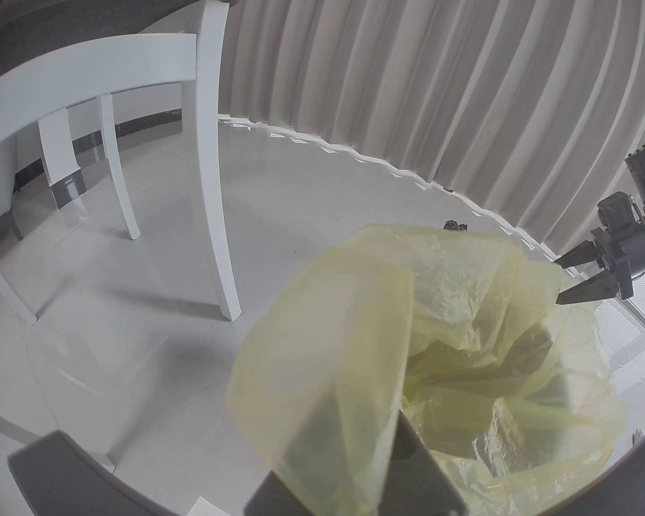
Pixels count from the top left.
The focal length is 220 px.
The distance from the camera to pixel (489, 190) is 0.983m.
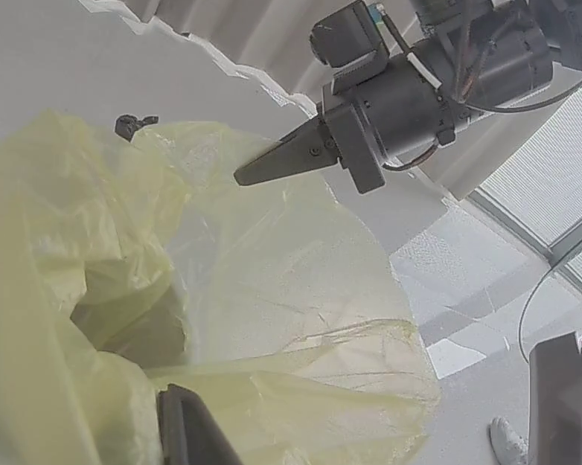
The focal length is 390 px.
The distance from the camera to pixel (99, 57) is 0.867m.
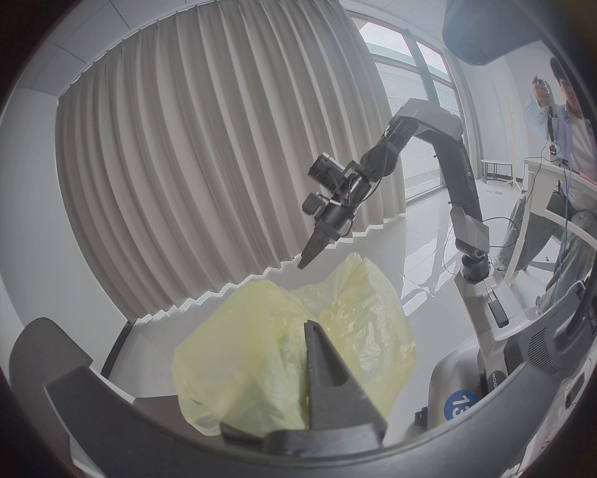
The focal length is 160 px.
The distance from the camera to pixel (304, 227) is 1.478m.
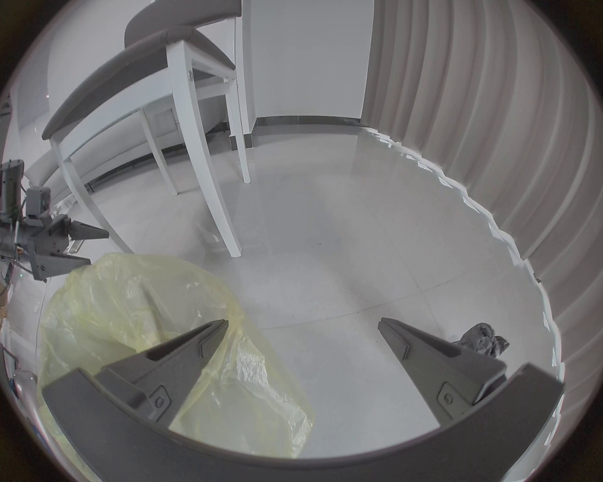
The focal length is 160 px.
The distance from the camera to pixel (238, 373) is 0.221m.
